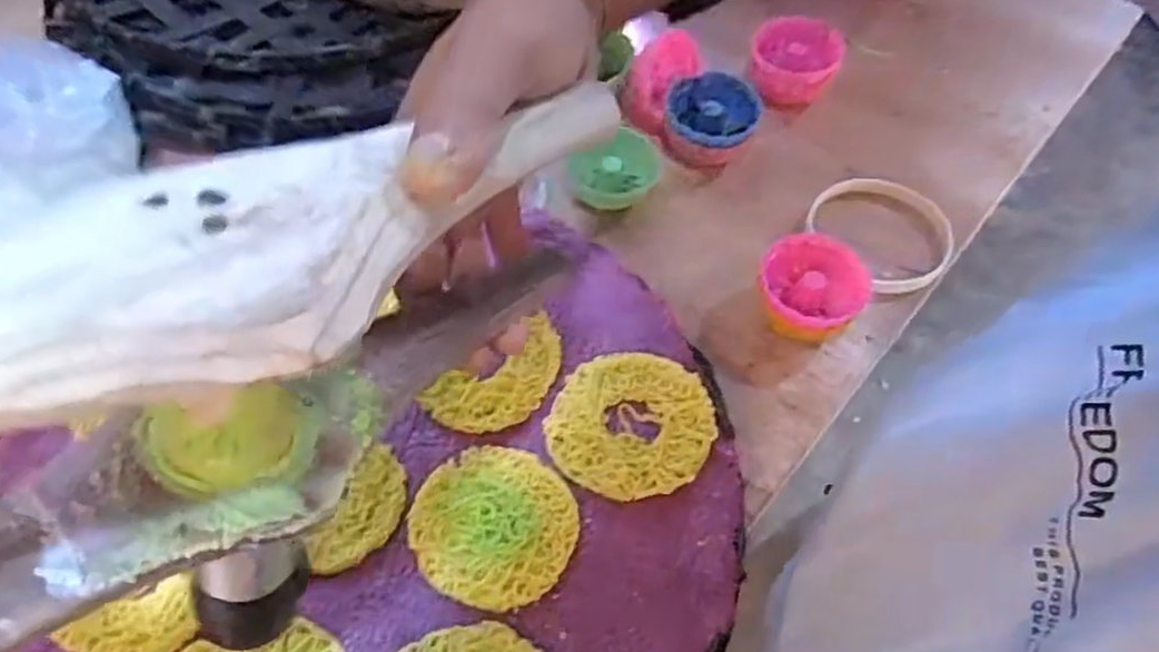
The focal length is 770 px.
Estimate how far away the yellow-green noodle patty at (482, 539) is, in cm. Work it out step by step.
Edge pixels: (406, 529), (580, 529)
Real size ≈ 8.2 cm
Size in pixels = 580 - 406 = 174 px
Depth = focal length · real size / size in pixels = 770 · 8.2 / 174 = 36.3 cm
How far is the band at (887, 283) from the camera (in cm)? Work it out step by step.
Edge pixels: (828, 186), (934, 286)
Real size ≈ 9.5 cm
Size in pixels = √((934 - 828)² + (286 - 186)²) = 146 px
Depth = focal length · real size / size in pixels = 770 · 9.5 / 146 = 50.1 cm
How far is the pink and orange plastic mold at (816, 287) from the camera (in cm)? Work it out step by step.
Edge pixels: (759, 286), (873, 286)
Real size ≈ 6.8 cm
Size in pixels = 873 - 759 = 114 px
Depth = focal length · real size / size in pixels = 770 · 6.8 / 114 = 45.9 cm
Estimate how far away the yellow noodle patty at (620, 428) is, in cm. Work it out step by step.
Edge pixels: (541, 428), (719, 428)
Real size ≈ 8.9 cm
Size in pixels = 719 - 541 = 178 px
Depth = focal length · real size / size in pixels = 770 · 8.9 / 178 = 38.5 cm
